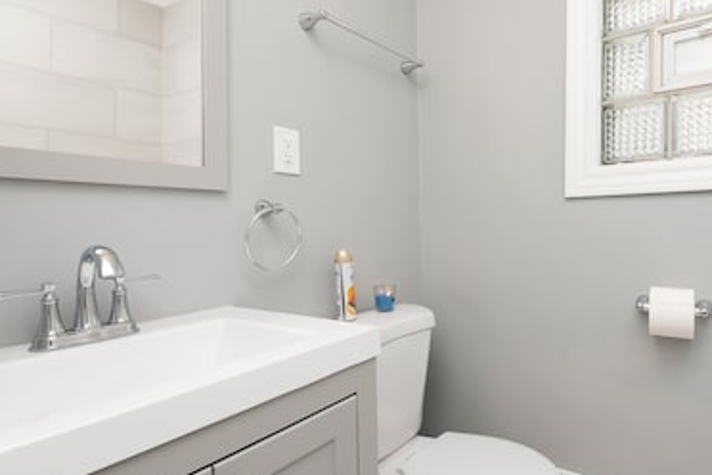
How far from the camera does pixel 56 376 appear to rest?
90 cm

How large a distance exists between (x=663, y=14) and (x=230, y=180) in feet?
4.34

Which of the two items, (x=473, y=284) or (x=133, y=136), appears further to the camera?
(x=473, y=284)

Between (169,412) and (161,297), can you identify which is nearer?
(169,412)

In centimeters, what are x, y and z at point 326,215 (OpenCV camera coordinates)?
(-7, -7, 143)

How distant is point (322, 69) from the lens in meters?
1.40

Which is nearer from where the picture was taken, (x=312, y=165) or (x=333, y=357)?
(x=333, y=357)

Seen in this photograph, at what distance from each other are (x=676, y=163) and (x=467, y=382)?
3.28ft

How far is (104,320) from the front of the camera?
1025 millimetres

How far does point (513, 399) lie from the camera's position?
58.5 inches

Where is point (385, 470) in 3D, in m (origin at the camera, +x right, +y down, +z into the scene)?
(0.10, 0.62, 1.26)

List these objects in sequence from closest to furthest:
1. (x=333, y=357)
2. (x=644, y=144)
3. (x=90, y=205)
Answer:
(x=333, y=357) < (x=90, y=205) < (x=644, y=144)

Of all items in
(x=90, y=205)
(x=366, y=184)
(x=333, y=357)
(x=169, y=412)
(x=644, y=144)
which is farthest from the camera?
(x=366, y=184)

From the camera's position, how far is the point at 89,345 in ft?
3.08

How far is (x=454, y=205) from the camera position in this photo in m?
1.63

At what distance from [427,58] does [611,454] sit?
58.8 inches

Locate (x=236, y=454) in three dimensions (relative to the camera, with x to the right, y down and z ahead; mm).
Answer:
(-156, 306, 705)

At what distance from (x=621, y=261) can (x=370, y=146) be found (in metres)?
0.88

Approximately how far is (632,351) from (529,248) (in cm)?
44

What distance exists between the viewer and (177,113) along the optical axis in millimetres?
1135

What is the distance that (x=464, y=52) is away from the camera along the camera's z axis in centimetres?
158

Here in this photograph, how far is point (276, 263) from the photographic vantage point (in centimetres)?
131

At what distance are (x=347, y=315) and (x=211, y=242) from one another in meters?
0.41
